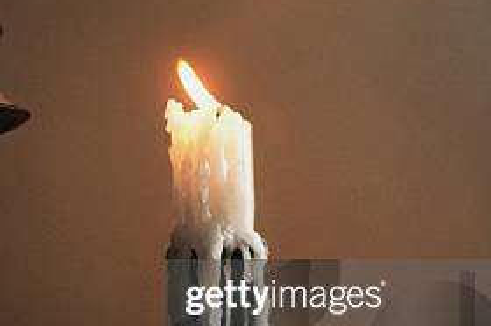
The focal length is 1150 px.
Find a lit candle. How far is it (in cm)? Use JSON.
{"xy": [211, 176], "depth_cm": 31.3}
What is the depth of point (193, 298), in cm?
30.4
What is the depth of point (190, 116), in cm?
31.9
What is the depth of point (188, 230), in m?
0.313
